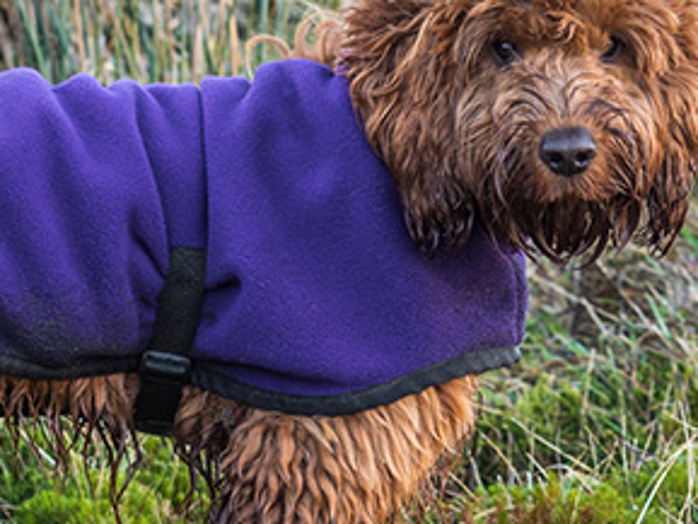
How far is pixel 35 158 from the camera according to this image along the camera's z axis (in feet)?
8.97

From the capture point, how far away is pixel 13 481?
4.05 meters

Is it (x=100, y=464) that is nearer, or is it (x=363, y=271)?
(x=363, y=271)

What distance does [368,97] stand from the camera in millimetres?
2815

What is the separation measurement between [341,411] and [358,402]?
35mm

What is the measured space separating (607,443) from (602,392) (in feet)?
0.57

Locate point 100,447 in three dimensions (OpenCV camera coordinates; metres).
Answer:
(-0.65, 0.49, 4.09)

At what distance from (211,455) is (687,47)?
116 cm

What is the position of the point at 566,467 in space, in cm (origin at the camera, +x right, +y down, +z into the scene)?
(57, 54, 414)

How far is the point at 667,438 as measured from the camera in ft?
13.6

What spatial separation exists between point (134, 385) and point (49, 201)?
0.44 metres

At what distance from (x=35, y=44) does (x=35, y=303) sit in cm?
238

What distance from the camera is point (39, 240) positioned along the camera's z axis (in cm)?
270

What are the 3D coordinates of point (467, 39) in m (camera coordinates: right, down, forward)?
(0.20, -0.38, 2.69)

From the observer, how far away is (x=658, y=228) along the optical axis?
2824 mm

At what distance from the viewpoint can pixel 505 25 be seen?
8.80ft

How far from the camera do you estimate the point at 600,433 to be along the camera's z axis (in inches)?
167

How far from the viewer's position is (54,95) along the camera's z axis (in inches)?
112

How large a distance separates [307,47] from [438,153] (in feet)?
2.05
